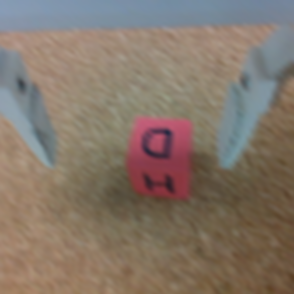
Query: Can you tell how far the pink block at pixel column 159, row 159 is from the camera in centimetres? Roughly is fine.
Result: 21
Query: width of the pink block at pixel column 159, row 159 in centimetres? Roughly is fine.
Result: 3
